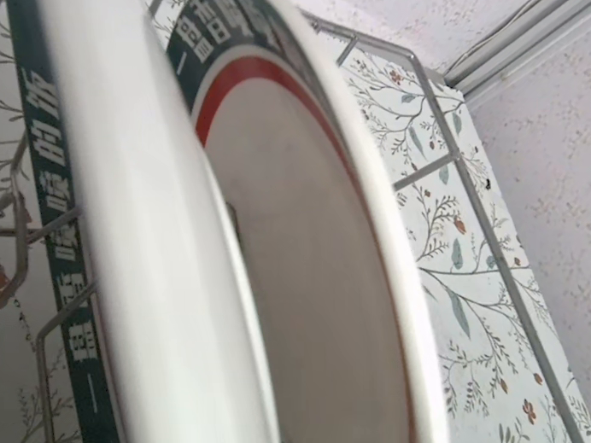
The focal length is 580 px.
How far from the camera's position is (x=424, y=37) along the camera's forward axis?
0.632 metres

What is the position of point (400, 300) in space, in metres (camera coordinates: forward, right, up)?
(0.083, 0.015, -0.011)

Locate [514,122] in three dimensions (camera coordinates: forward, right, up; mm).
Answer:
(658, 246, 105)

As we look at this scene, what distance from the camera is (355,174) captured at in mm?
93

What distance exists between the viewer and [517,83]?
660mm

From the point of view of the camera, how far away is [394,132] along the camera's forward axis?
0.504 meters

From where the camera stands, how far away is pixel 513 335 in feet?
1.612

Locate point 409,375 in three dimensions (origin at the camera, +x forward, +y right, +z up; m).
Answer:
(0.082, 0.016, -0.020)

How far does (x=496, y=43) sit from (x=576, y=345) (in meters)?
0.315

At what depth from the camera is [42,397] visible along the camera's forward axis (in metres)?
0.220

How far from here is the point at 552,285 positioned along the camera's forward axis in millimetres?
612

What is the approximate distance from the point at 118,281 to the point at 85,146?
14 mm

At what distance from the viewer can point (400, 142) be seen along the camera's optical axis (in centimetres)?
50.5

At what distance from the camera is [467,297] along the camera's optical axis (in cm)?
46.7
